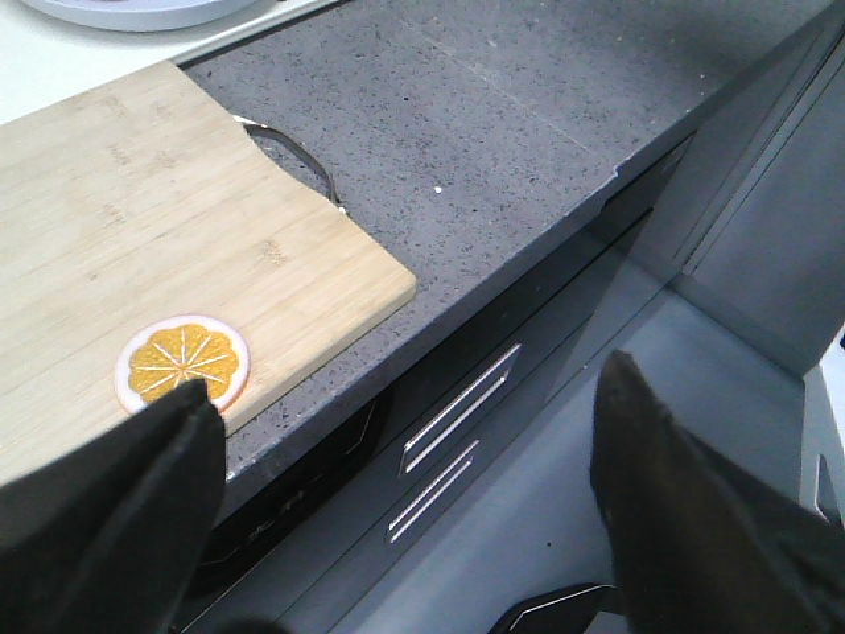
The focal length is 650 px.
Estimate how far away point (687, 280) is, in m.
1.395
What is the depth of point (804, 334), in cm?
129.3
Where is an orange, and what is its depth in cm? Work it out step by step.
Pixel: (180, 349)
Edges: (117, 365), (249, 361)
Apparent size = sqrt((249 - 117)^2 + (365 - 361)^2) = 132 px
Physical size: about 6.0 cm
Depth = focal length * physical size / apparent size = 650 * 6.0 / 132 = 29.5 cm
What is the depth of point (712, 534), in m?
0.076
